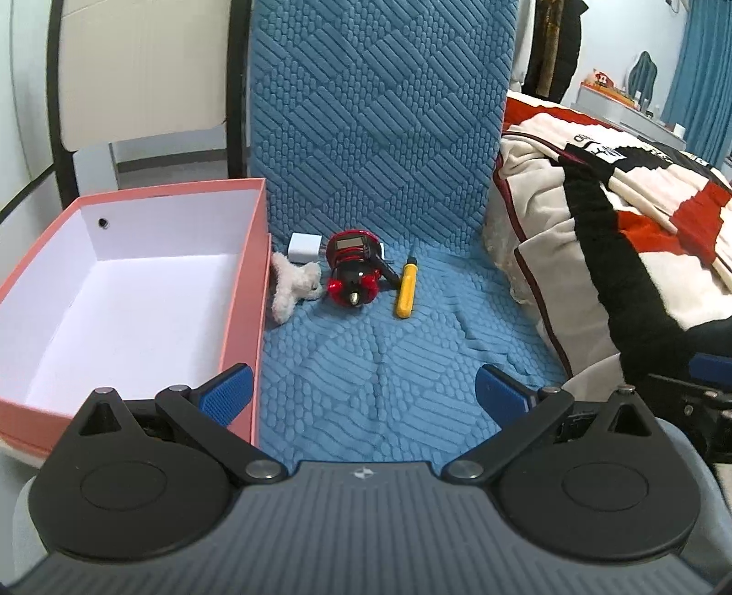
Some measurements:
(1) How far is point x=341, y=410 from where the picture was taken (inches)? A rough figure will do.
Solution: about 12 inches
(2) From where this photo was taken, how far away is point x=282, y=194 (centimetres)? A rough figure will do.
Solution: about 45 centimetres
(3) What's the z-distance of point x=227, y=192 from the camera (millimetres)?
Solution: about 409 millimetres
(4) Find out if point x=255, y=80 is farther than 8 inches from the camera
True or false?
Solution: true
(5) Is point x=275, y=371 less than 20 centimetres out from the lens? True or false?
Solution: false
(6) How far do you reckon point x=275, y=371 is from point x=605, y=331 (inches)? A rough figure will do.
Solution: about 14 inches
